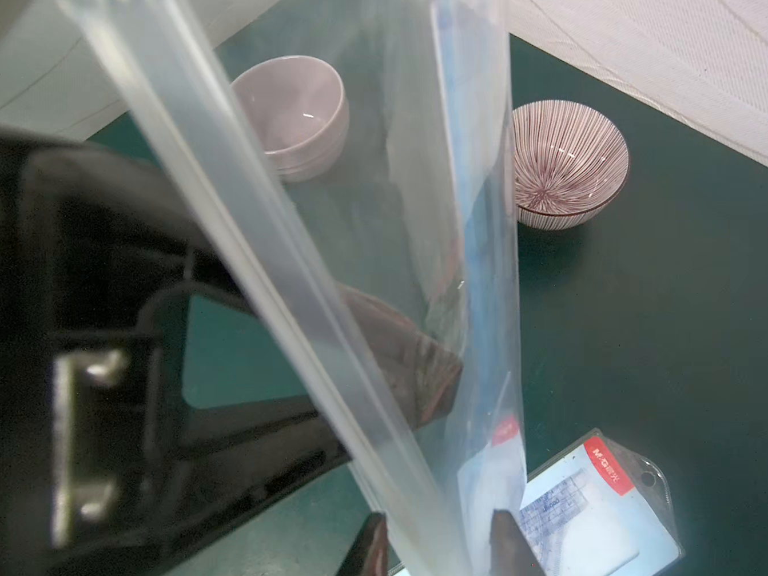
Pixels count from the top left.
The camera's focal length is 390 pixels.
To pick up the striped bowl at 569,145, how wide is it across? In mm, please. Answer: About 95 millimeters.
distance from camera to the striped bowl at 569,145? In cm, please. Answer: About 34.8 centimeters.
